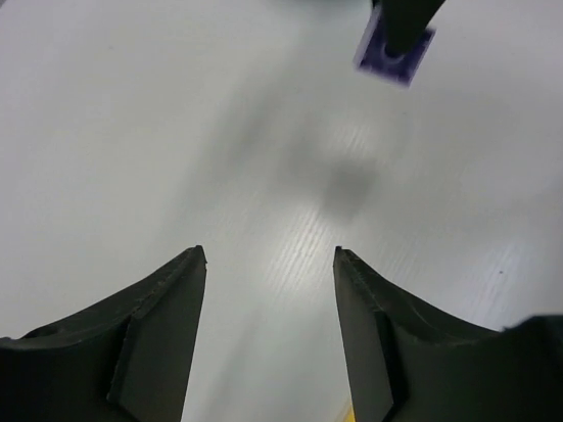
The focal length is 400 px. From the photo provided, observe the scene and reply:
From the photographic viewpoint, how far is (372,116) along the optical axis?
0.401 meters

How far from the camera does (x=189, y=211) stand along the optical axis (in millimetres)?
385

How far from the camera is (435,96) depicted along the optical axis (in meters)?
0.404

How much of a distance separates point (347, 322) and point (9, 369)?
3.58 inches

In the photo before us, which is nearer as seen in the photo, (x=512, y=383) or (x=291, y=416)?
(x=512, y=383)

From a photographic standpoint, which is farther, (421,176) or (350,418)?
(421,176)

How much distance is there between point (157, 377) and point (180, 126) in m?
0.342

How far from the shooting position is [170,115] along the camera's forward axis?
410 millimetres

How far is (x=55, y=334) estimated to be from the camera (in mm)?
72

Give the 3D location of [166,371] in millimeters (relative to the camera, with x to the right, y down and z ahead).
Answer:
(-30, 41, 104)

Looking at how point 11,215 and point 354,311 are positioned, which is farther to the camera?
point 11,215

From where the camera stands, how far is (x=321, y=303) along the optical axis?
14.15 inches

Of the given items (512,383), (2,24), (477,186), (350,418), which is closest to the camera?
(512,383)

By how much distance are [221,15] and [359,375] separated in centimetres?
42.8

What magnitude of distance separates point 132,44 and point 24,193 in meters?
0.192

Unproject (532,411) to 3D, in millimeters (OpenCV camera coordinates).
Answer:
(24, 19, 38)

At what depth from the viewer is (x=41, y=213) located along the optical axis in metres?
0.390

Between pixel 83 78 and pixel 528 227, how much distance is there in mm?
472

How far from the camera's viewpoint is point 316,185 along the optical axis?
0.386 metres

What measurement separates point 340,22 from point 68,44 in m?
0.297

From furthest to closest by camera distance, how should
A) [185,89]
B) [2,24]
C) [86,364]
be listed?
[2,24] → [185,89] → [86,364]

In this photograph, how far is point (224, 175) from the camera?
39.2 cm

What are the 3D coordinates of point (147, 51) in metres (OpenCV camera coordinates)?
(-0.144, -0.172, 0.429)
